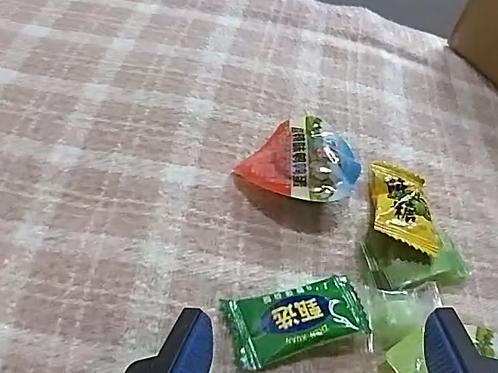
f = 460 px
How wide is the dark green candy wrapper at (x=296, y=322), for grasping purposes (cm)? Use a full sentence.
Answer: A gripper closing on the dark green candy wrapper at (x=296, y=322) needs an opening of about 2.1 cm.
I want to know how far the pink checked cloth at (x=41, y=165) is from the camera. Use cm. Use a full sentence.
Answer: From where the picture was taken, the pink checked cloth at (x=41, y=165) is about 15.7 cm away.
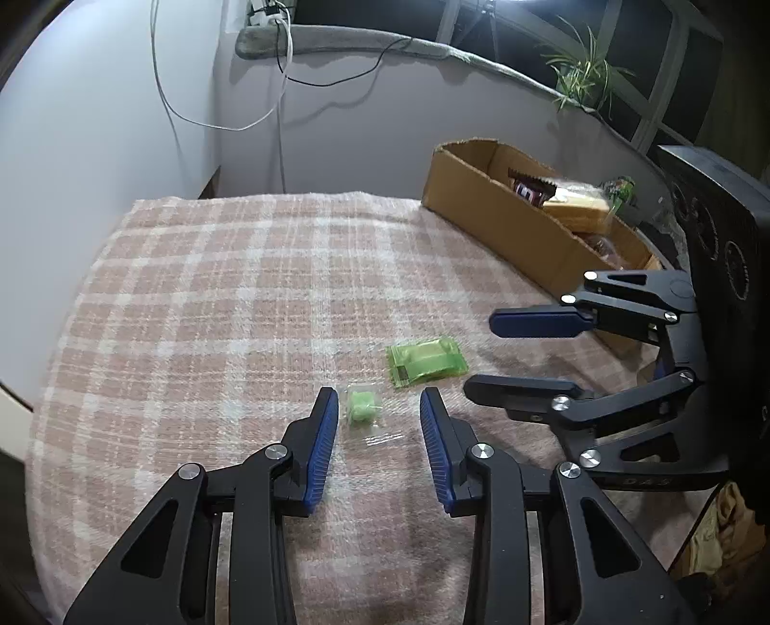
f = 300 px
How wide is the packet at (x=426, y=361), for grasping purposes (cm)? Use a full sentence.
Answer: A gripper closing on the packet at (x=426, y=361) needs an opening of about 2.4 cm.
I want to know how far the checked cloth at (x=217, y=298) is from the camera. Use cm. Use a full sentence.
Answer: From where the picture was taken, the checked cloth at (x=217, y=298) is about 16.8 cm away.
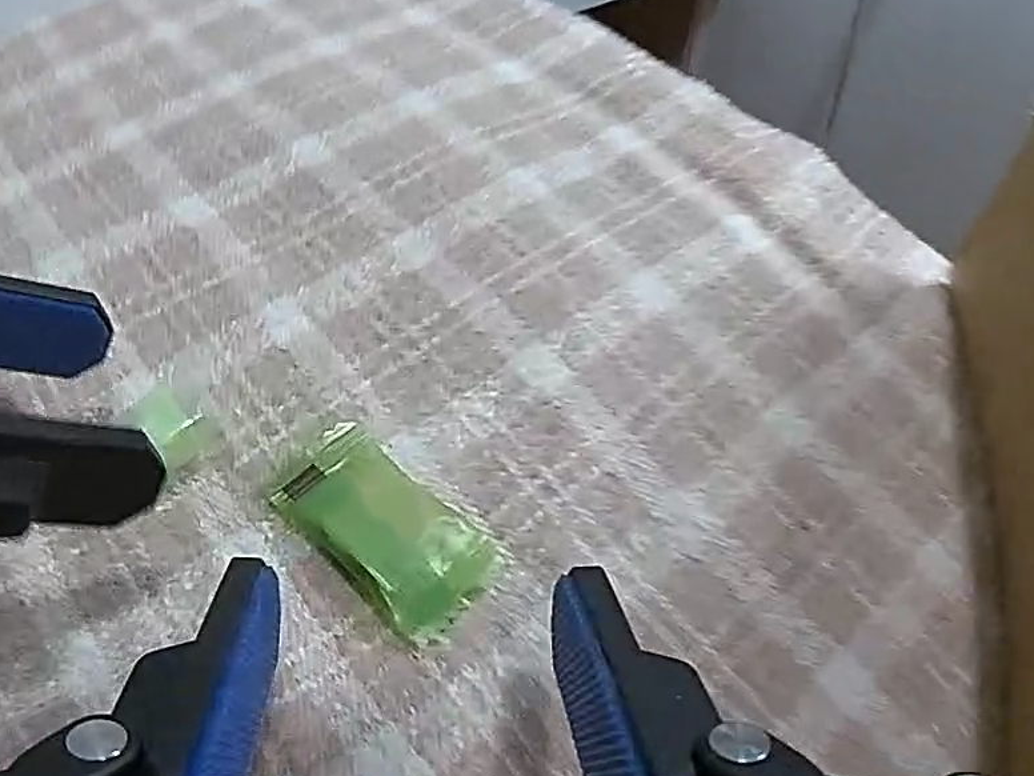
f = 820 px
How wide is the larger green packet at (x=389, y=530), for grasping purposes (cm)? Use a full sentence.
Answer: A gripper closing on the larger green packet at (x=389, y=530) needs an opening of about 2.4 cm.
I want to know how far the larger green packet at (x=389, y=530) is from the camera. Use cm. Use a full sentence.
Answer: From where the picture was taken, the larger green packet at (x=389, y=530) is about 15.7 cm away.
